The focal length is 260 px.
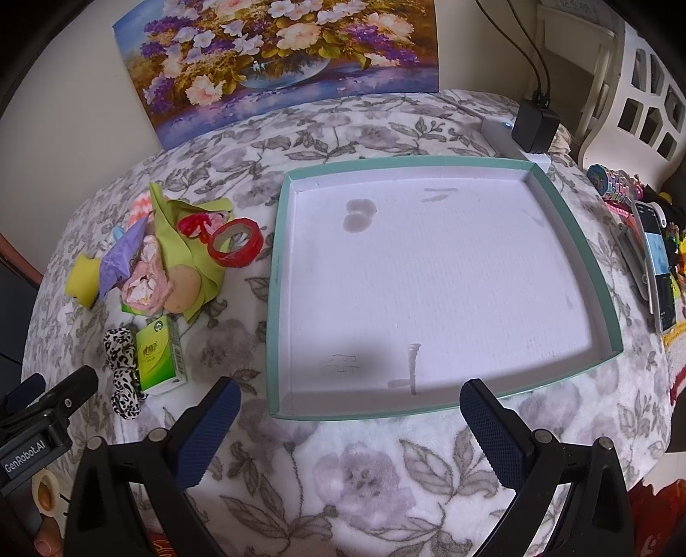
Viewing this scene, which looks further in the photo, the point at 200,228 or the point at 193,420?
the point at 200,228

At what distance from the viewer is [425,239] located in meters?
0.23

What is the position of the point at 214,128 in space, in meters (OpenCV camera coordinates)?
(-0.275, -0.357, 0.404)

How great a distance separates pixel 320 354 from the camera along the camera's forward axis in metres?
0.20

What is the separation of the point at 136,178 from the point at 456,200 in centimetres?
62.5

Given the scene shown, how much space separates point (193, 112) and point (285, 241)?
1.436 feet

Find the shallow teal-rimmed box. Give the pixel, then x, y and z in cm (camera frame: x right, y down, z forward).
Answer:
[275,300], at (-5.5, -0.1, 19.3)

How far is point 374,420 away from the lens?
0.562ft

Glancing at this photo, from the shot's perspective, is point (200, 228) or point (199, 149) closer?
point (200, 228)

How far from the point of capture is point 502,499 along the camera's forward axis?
0.423 ft

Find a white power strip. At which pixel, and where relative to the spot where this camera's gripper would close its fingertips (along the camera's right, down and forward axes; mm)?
(495, 133), offset (207, -274, 143)

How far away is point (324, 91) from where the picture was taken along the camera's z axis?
370 millimetres

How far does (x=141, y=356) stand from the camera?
0.19 metres

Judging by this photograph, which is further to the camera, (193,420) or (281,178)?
(281,178)

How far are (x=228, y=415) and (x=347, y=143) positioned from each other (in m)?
0.34

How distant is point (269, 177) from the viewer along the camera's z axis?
29.6cm

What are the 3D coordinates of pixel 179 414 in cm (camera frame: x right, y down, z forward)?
(-15.2, 10.2, 18.6)

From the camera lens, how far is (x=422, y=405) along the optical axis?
170mm

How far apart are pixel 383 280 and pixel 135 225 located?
249 millimetres

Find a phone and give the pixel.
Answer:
[658,266]
